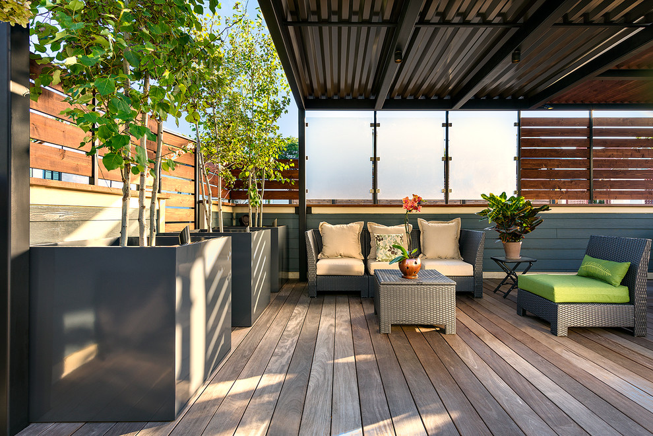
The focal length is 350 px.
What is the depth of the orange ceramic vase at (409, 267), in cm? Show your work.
Endpoints: (398, 266), (421, 266)
Actual size ≈ 20.5 cm
Size in pixels = 421 - 398 = 23 px
Distance from the camera = focal length · actual size / size in pixels = 350 · 20.5 / 23 = 312.0 cm
